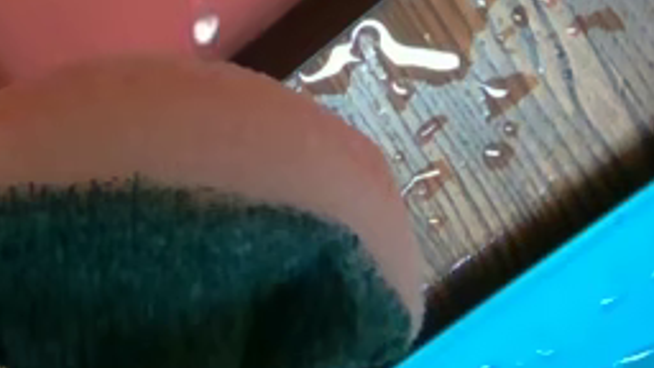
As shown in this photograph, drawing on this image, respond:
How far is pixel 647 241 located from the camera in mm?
295

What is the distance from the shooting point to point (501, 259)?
288 mm

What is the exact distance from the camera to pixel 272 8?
0.786 ft

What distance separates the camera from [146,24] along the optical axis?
232mm

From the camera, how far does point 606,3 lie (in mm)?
271

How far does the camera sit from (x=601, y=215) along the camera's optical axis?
28.7 centimetres

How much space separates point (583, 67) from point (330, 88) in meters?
0.079

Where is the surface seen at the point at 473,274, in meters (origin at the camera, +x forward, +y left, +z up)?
(0.287, -0.045, -0.028)

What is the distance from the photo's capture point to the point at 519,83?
272 millimetres

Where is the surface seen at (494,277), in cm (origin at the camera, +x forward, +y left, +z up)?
(28.9, -5.1, -2.9)

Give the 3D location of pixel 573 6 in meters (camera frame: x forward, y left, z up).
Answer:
(0.269, -0.073, 0.055)

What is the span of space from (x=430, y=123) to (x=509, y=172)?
31 millimetres

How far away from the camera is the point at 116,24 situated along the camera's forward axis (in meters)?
0.230

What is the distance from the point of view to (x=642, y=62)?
0.918 ft

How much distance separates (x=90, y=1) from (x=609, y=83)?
16.2 centimetres
